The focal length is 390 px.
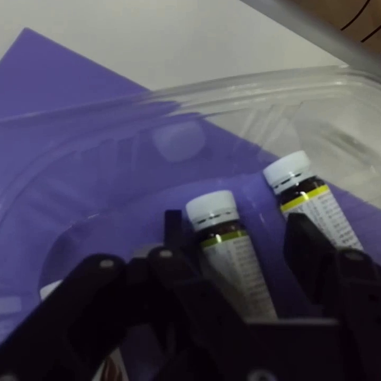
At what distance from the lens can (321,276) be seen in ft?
0.449

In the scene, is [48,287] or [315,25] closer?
[48,287]

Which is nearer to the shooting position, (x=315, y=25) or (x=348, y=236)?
(x=348, y=236)

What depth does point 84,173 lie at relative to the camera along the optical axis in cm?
17.6

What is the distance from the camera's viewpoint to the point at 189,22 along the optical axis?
0.221m

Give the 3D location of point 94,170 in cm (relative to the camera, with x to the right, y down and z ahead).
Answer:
(-4.4, -0.9, 17.7)

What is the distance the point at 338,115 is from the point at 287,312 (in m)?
0.115

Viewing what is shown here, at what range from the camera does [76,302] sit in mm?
98

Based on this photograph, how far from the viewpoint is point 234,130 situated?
0.203 m

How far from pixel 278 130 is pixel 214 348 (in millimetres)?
155

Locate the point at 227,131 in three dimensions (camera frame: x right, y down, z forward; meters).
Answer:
(0.019, -0.030, 0.201)

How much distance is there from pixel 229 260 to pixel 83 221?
6.7cm

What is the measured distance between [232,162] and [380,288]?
108mm

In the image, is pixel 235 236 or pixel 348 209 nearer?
pixel 235 236

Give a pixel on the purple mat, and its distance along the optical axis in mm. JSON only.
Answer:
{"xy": [54, 68], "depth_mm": 190}

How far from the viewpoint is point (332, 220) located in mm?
173

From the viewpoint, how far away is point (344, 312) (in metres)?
0.097

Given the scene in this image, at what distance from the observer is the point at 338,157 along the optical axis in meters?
0.218
